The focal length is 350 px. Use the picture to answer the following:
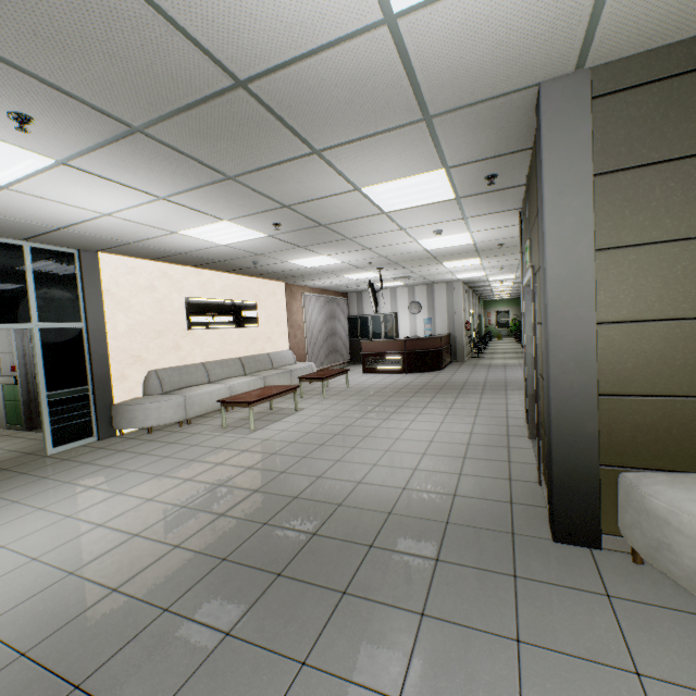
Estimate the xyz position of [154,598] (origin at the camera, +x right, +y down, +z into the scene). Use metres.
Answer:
(-1.26, 1.64, 2.28)

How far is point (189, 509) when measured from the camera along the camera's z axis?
343cm

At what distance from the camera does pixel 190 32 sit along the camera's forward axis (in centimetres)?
183

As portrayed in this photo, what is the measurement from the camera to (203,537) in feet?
9.63

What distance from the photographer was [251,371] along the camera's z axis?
9336 mm

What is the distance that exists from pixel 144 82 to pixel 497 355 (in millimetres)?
16259

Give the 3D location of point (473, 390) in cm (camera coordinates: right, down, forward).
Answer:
(299, 102, 830)

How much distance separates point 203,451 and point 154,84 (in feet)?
14.5

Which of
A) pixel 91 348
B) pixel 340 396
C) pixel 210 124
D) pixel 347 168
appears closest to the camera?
pixel 210 124

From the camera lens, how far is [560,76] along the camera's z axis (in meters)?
2.35

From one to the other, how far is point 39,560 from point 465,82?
4.78 m

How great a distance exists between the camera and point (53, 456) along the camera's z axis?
5.37 metres

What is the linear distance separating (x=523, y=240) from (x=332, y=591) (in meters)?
4.71

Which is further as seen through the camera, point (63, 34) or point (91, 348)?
point (91, 348)

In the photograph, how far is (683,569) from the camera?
189cm

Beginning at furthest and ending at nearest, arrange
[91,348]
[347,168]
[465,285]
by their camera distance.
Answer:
1. [465,285]
2. [91,348]
3. [347,168]

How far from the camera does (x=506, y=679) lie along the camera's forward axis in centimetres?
163

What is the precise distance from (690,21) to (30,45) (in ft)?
11.9

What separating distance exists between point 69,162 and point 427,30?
10.2 ft

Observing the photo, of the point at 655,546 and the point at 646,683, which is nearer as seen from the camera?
the point at 646,683

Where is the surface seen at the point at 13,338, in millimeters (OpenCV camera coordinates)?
(-6700, -185, 6973)

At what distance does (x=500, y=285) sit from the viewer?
17.2m
